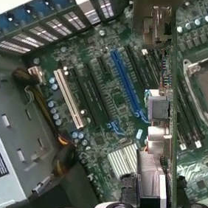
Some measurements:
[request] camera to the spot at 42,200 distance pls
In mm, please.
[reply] 290 mm or so.
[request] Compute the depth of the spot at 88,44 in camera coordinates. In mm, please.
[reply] It's roughly 409 mm from the lens.
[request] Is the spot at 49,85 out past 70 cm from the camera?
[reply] no
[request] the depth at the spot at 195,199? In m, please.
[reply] Around 0.402 m.
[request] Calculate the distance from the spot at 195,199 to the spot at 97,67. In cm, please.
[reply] Roughly 23.3 cm in a straight line.
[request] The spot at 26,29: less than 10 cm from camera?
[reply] no
